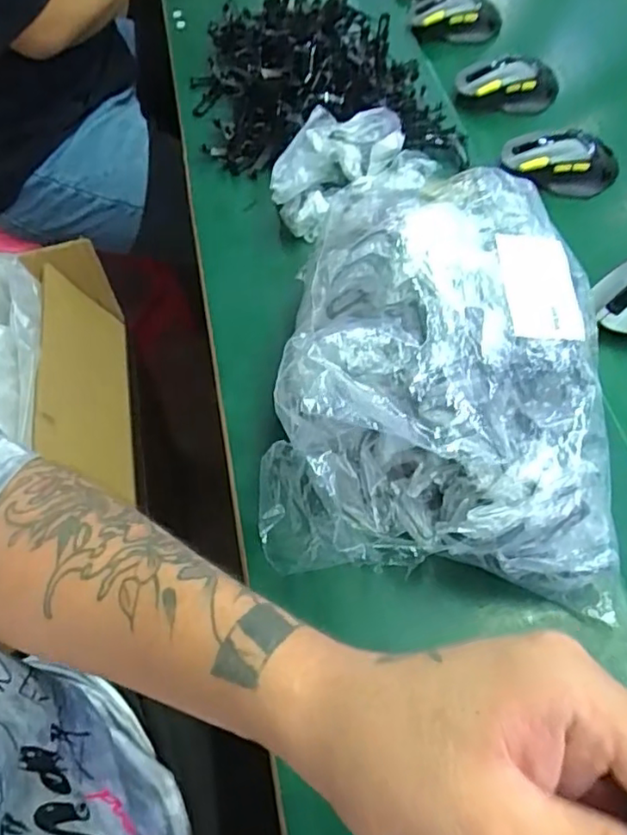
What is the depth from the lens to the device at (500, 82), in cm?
65.2
